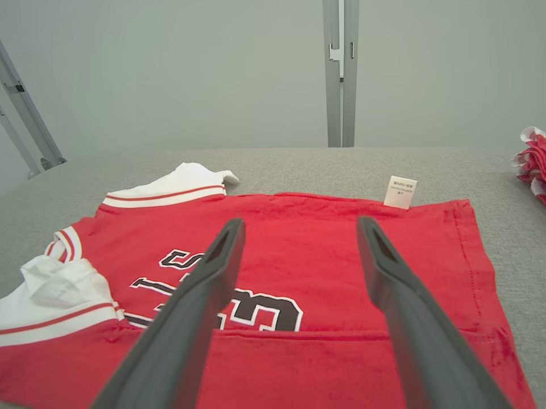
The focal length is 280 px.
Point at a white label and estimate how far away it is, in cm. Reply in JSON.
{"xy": [400, 191], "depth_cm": 28.5}
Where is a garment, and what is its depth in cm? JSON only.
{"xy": [302, 354], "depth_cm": 18.7}
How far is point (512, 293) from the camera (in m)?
0.212
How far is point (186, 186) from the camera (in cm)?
34.9
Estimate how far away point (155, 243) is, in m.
0.293
